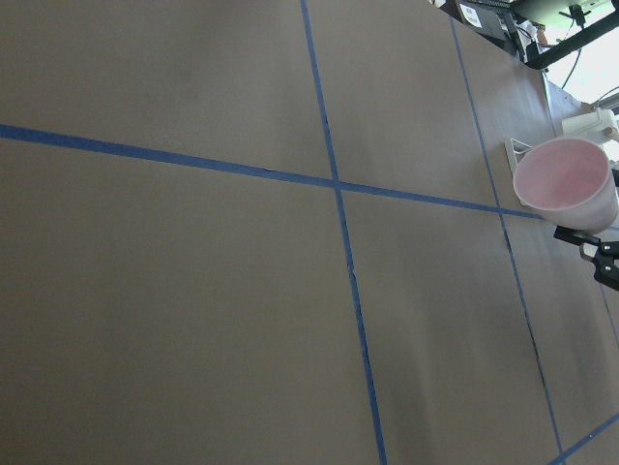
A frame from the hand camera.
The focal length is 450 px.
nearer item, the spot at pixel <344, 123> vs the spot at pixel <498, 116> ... the spot at pixel <344, 123>
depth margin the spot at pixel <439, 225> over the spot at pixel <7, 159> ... 332 millimetres
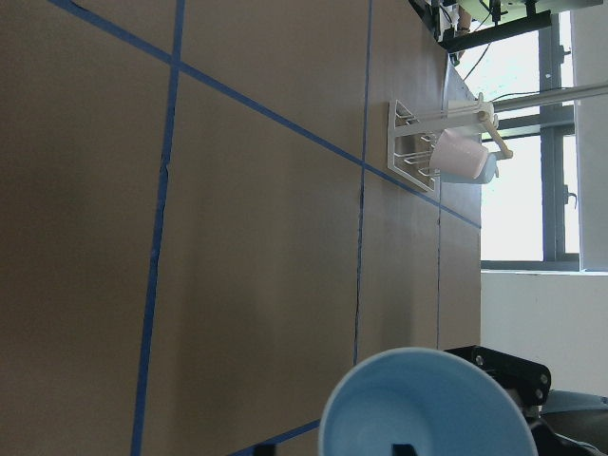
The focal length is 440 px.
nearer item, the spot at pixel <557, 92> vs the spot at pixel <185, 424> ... the spot at pixel <185, 424>
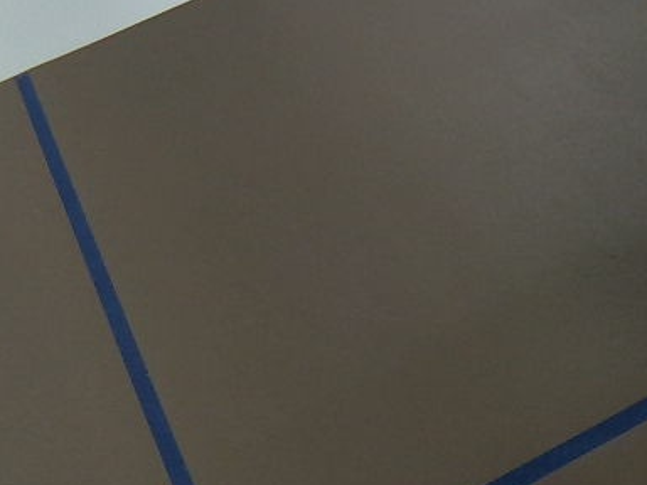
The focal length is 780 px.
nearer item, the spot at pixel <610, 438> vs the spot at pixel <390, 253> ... the spot at pixel <610, 438>
